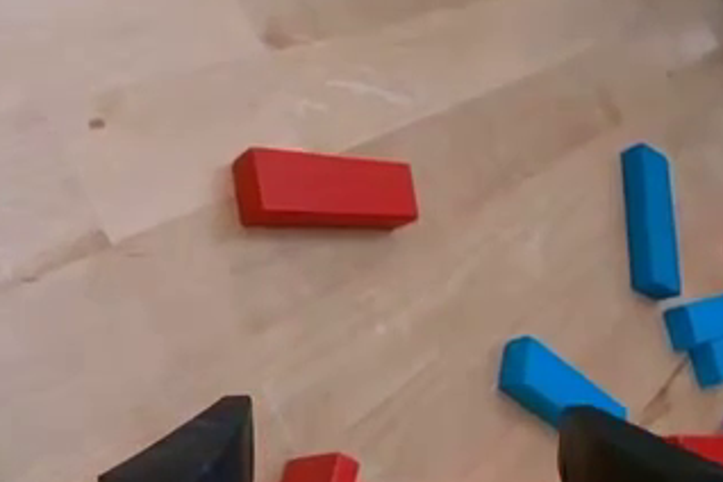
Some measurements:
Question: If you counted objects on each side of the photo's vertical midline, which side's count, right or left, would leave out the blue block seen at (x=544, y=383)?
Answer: left

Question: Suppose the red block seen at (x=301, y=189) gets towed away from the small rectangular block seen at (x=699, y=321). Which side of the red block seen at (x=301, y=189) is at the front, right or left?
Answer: left

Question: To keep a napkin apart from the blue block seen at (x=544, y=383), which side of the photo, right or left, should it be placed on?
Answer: left

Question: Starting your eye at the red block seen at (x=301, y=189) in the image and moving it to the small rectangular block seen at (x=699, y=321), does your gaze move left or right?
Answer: right

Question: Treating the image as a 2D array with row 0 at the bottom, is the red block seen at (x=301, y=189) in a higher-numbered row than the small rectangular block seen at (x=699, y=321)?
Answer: yes

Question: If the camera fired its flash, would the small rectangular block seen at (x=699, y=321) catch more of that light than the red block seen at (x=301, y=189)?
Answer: no

